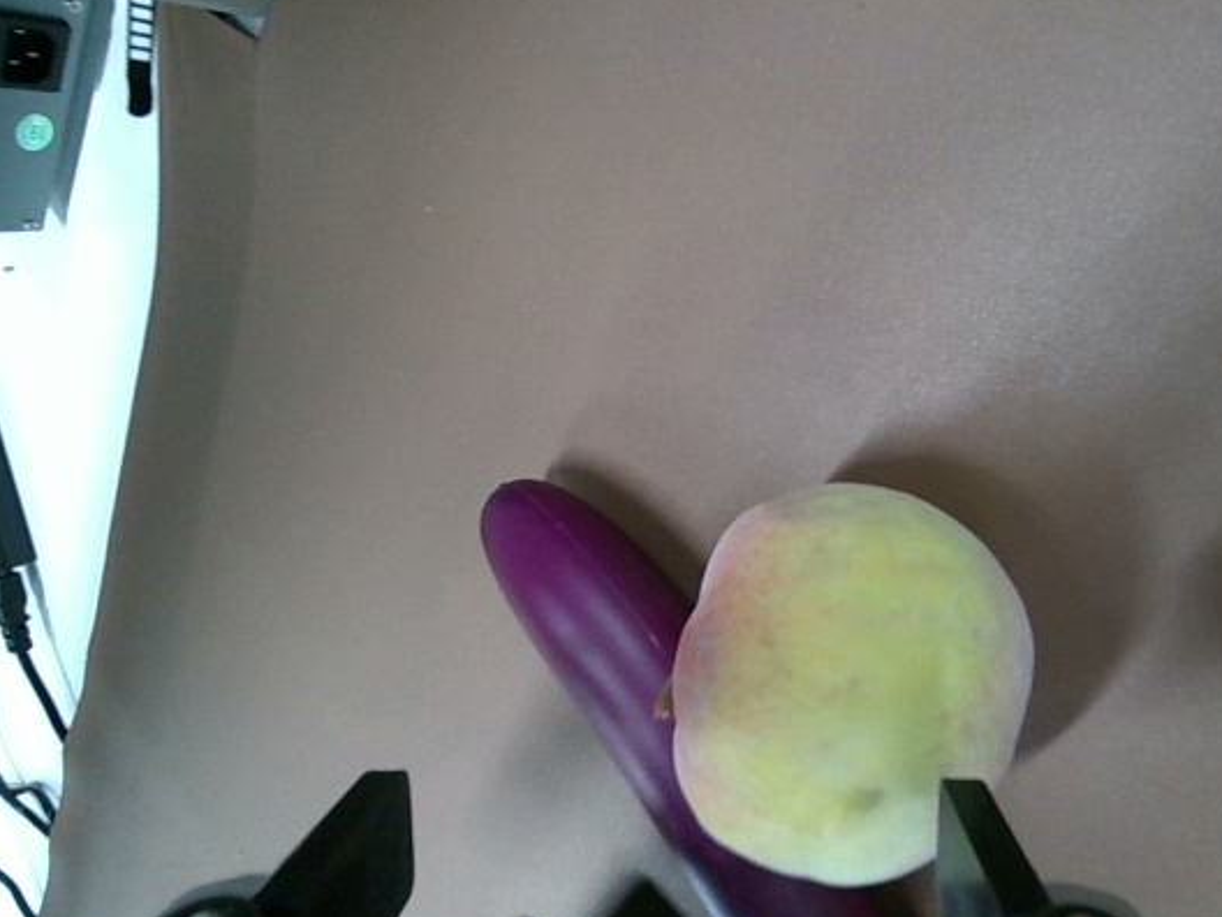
**What would you say the width of the apple at 857,649 is?
A) 6.7 cm
B) 3.1 cm
C) 1.5 cm
D) 14.1 cm**
A

